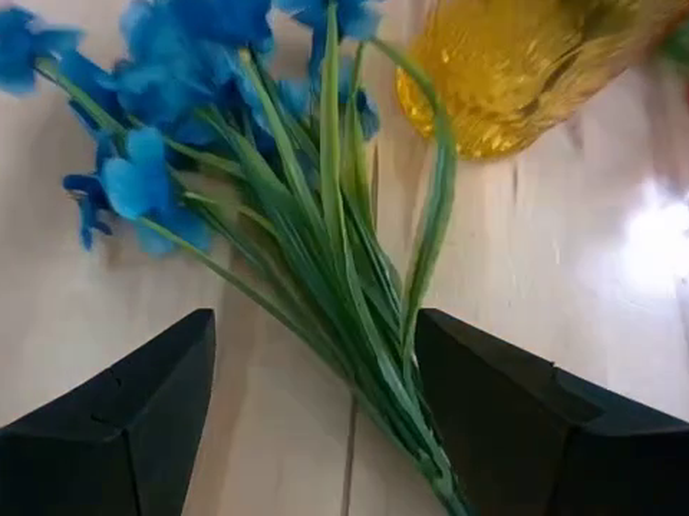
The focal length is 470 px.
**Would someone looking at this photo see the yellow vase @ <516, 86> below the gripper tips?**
No.

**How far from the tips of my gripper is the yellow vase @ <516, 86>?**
10.1 centimetres.

